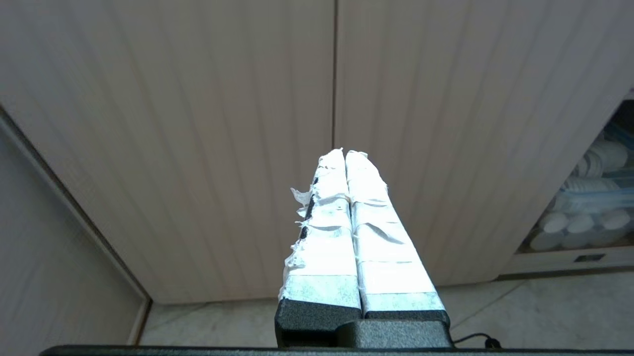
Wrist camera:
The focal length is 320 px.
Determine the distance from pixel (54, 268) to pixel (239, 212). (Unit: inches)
13.2 in
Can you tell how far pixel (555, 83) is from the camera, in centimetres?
43.2 cm
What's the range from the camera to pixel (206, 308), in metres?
0.828 m
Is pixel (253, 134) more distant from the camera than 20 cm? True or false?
true
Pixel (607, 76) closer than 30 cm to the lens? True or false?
false
